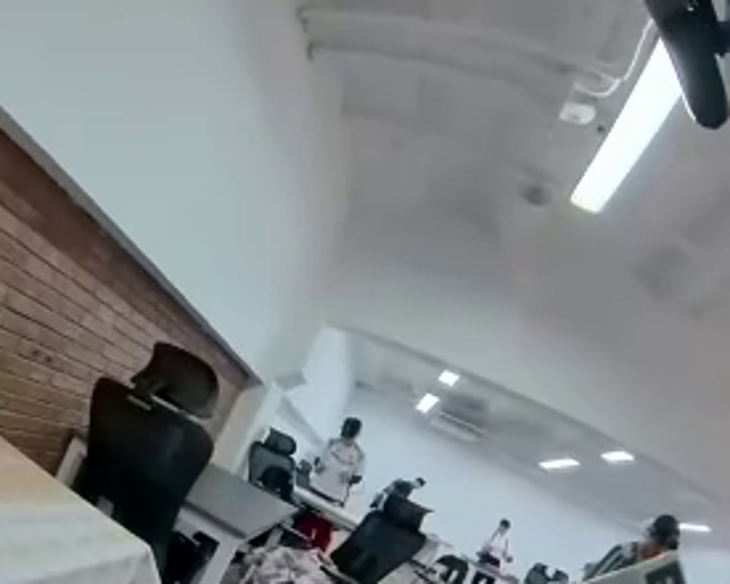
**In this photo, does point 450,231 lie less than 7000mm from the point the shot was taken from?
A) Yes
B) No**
A) Yes

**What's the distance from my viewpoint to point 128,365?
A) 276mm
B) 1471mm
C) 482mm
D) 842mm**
B) 1471mm

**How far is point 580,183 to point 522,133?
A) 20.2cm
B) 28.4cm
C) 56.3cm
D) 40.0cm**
D) 40.0cm

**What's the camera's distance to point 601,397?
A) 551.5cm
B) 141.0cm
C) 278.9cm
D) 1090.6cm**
C) 278.9cm

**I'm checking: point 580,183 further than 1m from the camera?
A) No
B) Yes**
B) Yes

